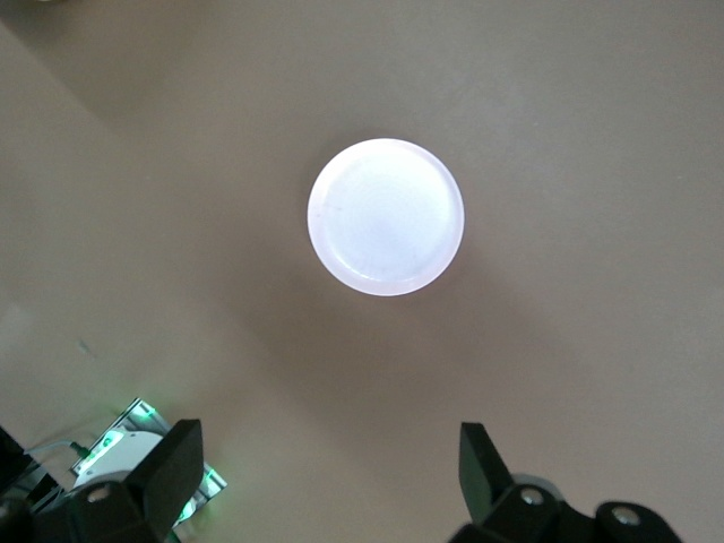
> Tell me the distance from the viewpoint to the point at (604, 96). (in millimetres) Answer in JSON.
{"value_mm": 456}
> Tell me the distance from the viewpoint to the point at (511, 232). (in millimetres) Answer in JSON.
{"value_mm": 508}
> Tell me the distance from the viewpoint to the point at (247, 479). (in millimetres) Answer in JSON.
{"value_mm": 670}
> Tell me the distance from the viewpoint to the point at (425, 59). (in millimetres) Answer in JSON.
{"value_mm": 482}
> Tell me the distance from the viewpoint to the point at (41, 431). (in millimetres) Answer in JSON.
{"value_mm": 734}
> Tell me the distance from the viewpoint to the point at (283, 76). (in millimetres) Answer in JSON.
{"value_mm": 517}
